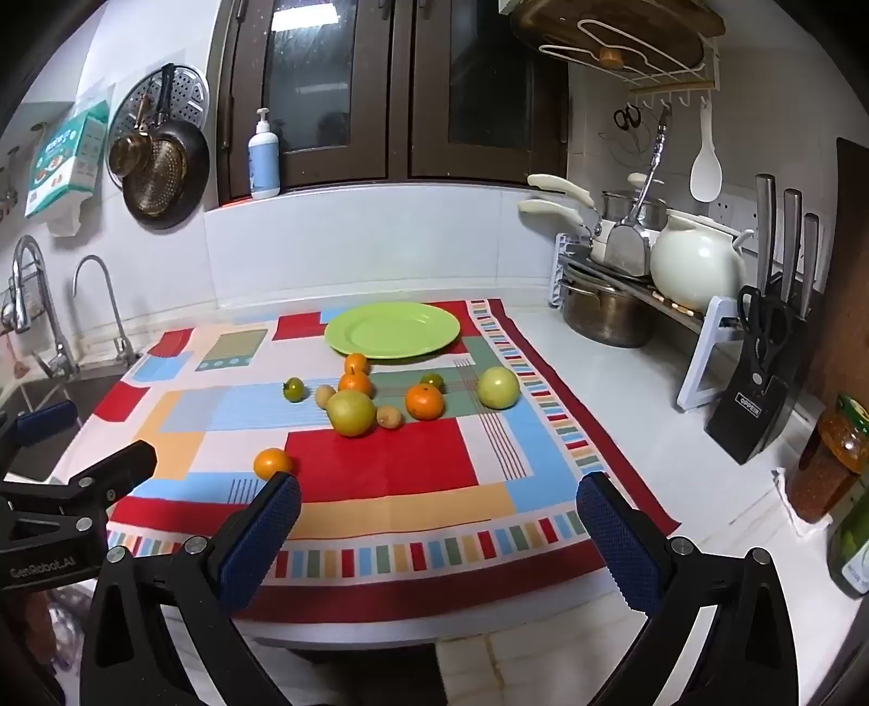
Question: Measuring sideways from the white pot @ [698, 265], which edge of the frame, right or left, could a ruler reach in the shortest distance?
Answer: Right

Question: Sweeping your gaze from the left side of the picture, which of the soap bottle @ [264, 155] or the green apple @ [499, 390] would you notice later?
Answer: The green apple

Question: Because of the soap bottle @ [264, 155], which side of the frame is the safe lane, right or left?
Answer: Right

